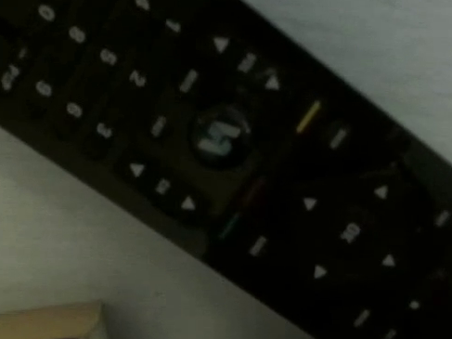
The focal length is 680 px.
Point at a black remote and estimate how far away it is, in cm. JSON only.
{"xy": [77, 32], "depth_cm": 14.6}
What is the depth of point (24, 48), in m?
0.147
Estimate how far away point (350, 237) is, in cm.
16.4
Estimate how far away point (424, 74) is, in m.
0.180
